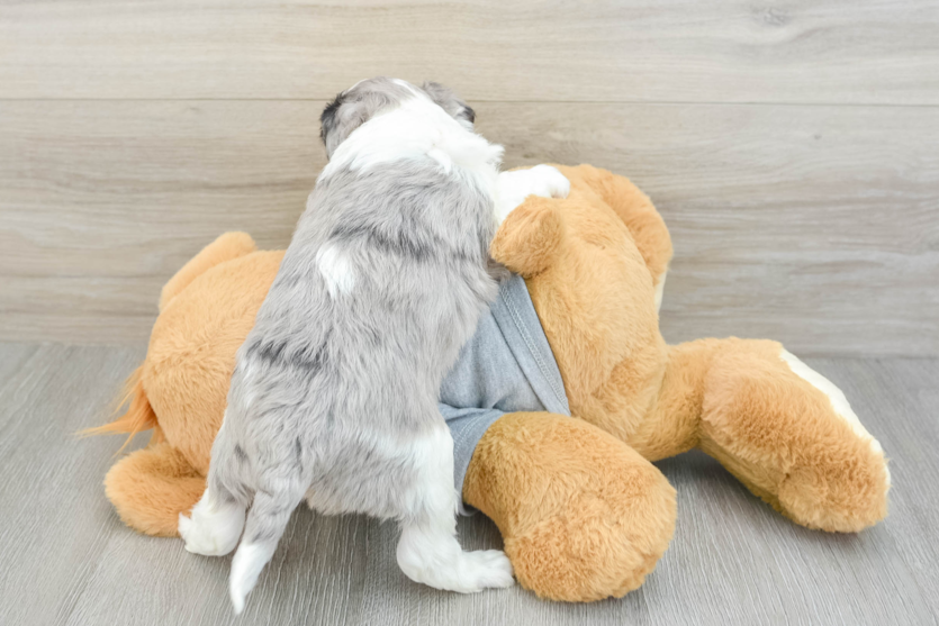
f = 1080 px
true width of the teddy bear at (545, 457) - 27.3 cm.
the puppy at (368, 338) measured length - 32.3 cm.
